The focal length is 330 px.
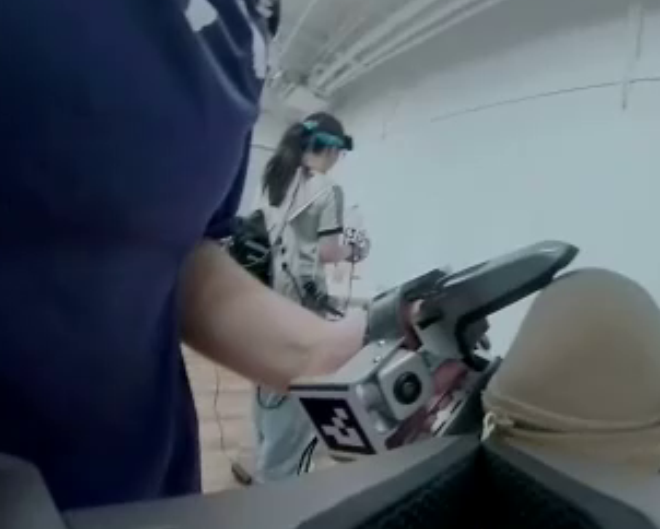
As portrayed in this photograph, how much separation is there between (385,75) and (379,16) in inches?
44.16

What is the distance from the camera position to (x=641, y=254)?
92.6cm

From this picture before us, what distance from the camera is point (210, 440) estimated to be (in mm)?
1906

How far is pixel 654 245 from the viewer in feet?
2.866

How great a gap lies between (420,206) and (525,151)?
102.3 centimetres

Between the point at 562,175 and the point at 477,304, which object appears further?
the point at 562,175

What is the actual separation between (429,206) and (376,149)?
1.294 meters

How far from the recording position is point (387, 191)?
10.051 feet

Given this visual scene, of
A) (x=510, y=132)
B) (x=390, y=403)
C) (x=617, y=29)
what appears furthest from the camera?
(x=510, y=132)

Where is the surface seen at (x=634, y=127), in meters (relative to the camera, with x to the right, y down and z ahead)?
(1.274, -0.664, 0.978)

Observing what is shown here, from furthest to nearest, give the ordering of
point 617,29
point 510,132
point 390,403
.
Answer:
1. point 510,132
2. point 617,29
3. point 390,403

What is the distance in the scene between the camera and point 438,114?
247.0 centimetres

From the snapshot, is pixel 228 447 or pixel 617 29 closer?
pixel 617 29

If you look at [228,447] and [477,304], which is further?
[228,447]

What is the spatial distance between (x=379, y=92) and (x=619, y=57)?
287.0 cm

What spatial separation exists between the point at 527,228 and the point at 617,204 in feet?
1.714

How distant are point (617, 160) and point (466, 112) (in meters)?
1.281

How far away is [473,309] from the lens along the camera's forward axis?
178 mm

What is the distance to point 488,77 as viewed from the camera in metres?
1.957

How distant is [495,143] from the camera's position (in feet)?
6.021

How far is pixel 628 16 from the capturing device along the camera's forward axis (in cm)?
99.7

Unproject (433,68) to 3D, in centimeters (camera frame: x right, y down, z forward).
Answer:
(78.4, -176.4, 264.4)

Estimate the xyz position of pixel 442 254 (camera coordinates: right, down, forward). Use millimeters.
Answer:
(760, -72, 2211)
